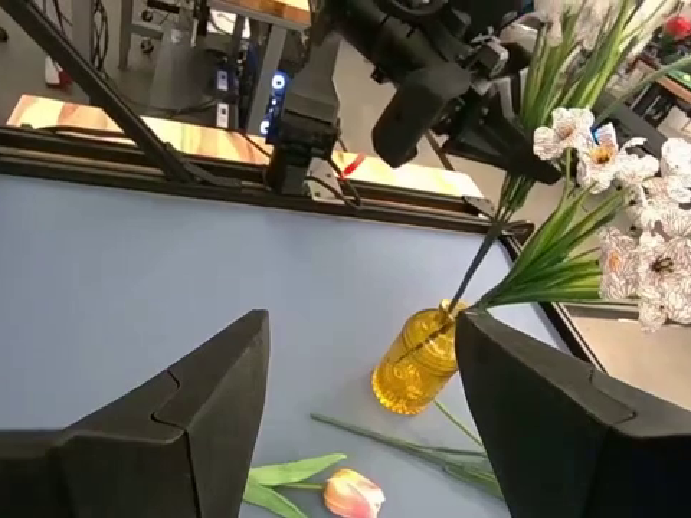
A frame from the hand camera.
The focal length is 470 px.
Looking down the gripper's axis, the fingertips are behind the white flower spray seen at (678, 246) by 0.12 m.
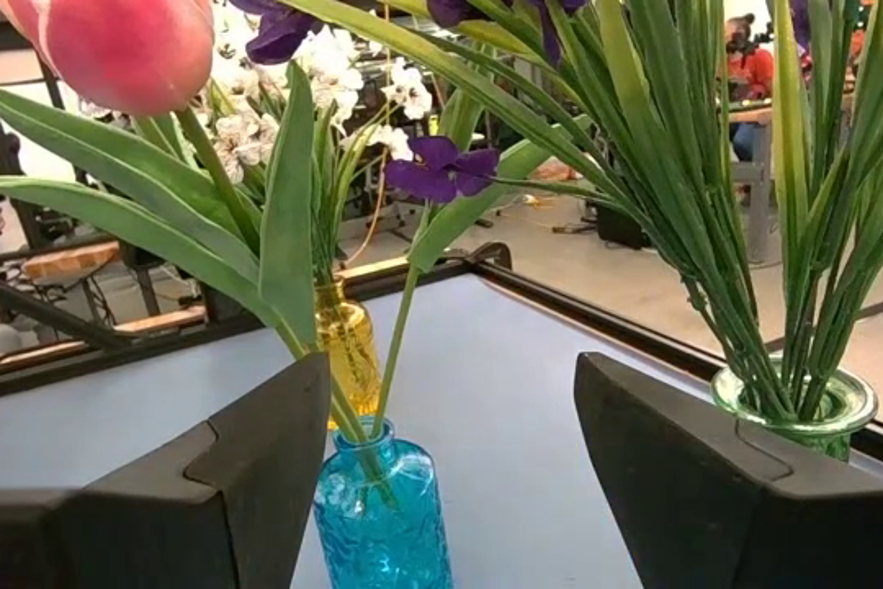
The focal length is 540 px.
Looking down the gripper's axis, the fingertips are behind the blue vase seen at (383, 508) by 0.10 m.
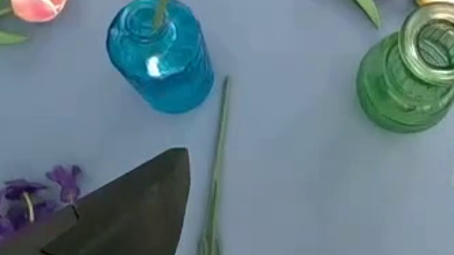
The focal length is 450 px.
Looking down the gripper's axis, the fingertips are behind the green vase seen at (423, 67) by 0.14 m.
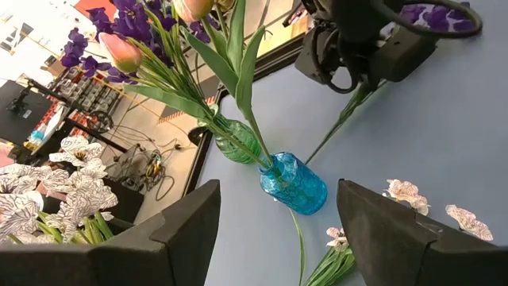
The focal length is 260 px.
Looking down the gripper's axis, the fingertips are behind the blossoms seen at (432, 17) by 0.29 m.
